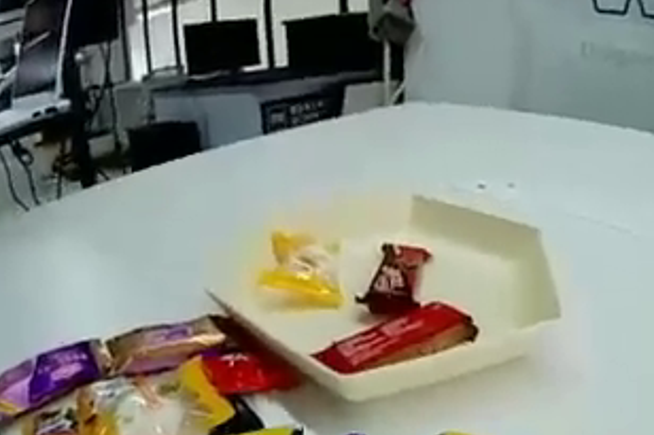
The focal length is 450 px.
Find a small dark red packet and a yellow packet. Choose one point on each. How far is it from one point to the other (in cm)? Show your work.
Small dark red packet: pixel (393, 283), depth ≈ 27.0 cm
Yellow packet: pixel (304, 272), depth ≈ 28.0 cm
Offset across the image ≈ 5.6 cm
Depth offset = 28.0 - 27.0 = 1.0 cm
Distance = √(offset across the image² + depth offset²) = √(5.6² + 1.0²) = 5.7 cm
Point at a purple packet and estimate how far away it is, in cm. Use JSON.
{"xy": [64, 368], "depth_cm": 20.1}
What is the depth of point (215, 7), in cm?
433.6
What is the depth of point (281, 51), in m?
4.089
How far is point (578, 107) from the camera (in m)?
1.022
